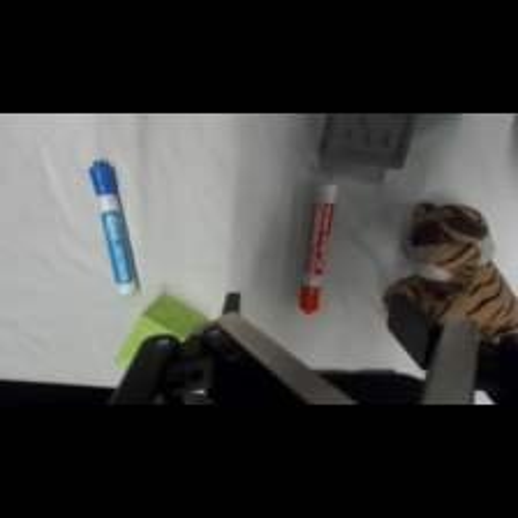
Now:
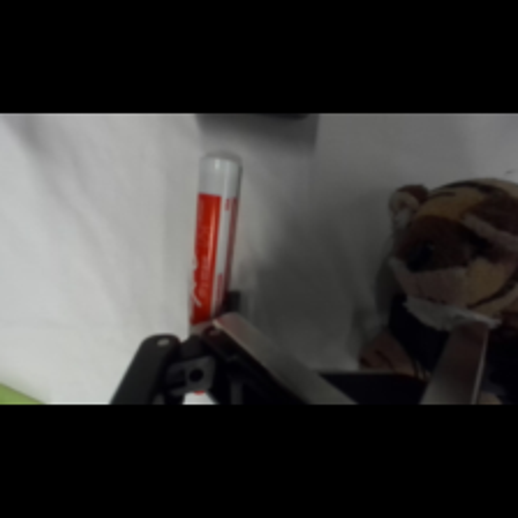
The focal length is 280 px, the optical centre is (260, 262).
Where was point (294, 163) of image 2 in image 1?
[367, 188]
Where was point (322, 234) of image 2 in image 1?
[377, 226]
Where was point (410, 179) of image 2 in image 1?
[428, 200]
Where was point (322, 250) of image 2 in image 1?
[376, 235]
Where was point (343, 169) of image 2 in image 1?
[392, 193]
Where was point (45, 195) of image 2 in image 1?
[232, 196]
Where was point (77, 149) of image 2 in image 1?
[254, 174]
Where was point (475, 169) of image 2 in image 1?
[463, 197]
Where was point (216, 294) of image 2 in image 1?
[322, 254]
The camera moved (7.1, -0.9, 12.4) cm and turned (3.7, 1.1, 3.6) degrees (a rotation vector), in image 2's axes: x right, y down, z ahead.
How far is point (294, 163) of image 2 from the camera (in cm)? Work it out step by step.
Match in image 1: (367, 188)
Lens distortion: small
Without the rotation = (367, 188) rotated by (-3.7, -1.1, -3.6) degrees = (355, 201)
Shift in x = 355 - 294 = 61 px
Pixels from centre = 355 - 260 = 95 px
Depth = (focal length * move right - pixels from centre * move ahead) / shift = (280 * 7.1 - 95 * 12.4) / 61 = (1988 - 1178) / 61 = 810 / 61 = 13.3 cm
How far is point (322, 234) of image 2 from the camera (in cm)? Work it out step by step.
Match in image 1: (377, 226)
Lens distortion: small
Without the rotation = (377, 226) rotated by (-3.7, -1.1, -3.6) degrees = (368, 237)
Shift in x = 368 - 322 = 46 px
Pixels from centre = 368 - 260 = 108 px
Depth = (focal length * move right - pixels from centre * move ahead) / shift = (280 * 7.1 - 108 * 12.4) / 46 = (1988 - 1339.2) / 46 = 648.8 / 46 = 14.1 cm
